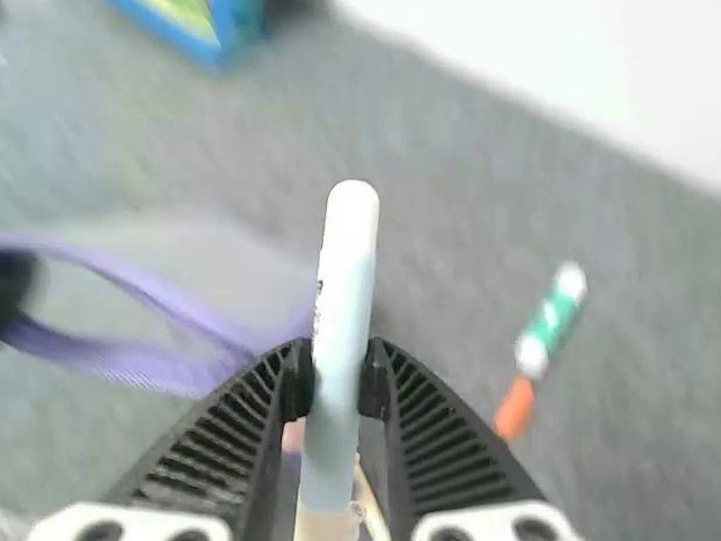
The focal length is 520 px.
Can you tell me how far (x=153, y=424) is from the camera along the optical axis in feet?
1.17

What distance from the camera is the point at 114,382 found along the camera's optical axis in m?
0.37

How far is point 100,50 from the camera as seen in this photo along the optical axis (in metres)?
0.57

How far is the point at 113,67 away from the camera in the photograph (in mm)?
552

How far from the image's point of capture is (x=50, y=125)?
0.51 meters

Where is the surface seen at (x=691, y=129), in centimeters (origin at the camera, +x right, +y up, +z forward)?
(27.4, 11.7, 42.7)

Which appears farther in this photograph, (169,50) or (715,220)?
(169,50)

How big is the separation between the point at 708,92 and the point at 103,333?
19.54 inches

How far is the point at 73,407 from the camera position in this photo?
0.36 m

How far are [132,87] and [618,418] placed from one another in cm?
52.7

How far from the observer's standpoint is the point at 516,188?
0.46m

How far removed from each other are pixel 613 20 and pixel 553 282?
212mm

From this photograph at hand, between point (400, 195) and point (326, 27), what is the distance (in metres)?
0.25

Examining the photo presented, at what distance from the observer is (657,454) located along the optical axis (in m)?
0.34

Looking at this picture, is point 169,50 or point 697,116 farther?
point 169,50

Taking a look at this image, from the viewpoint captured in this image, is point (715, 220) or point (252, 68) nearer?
point (715, 220)

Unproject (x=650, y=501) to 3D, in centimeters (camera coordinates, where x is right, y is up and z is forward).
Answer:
(18.1, -14.4, 32.2)

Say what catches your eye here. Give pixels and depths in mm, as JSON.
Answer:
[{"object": "white pen", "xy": [342, 270], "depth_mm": 126}]
